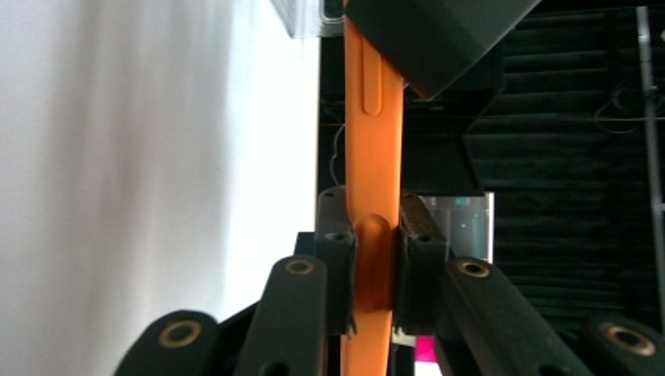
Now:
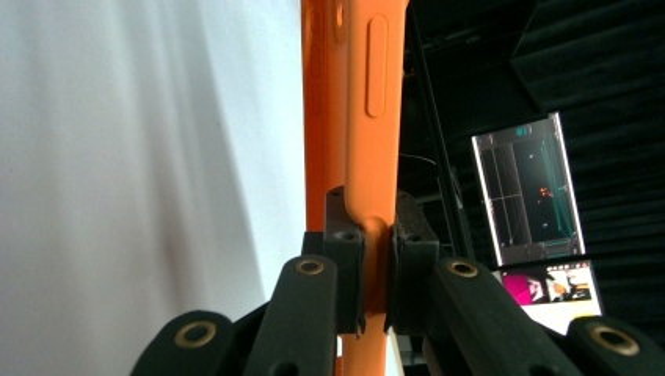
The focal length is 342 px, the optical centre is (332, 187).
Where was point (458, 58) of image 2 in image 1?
[421, 121]
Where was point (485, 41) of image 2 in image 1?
[446, 113]
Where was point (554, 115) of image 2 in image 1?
[489, 194]
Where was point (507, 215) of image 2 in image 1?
hidden
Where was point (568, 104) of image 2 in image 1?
[502, 186]
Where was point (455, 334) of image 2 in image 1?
on the gripper
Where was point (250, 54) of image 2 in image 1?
[255, 101]
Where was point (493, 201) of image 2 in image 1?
hidden
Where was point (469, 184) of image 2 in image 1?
hidden
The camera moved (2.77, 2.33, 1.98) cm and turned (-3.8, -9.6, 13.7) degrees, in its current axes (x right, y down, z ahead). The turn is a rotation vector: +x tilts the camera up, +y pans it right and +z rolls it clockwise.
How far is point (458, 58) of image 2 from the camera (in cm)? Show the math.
Same point in image 1: (421, 121)
Lens distortion: small
Corrected for the turn = (421, 121) rotated by (3.8, 9.6, -13.7) degrees = (464, 65)
Shift in y = 65 − 58 = 7 px, too small to triangulate
Depth by eye ≈ 137.3 cm
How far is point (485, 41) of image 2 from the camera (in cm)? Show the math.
Same point in image 1: (446, 113)
Lens distortion: small
Corrected for the turn = (446, 113) rotated by (3.8, 9.6, -13.7) degrees = (490, 48)
Shift in y = 48 − 41 = 7 px, too small to triangulate
Depth by eye ≈ 132.8 cm
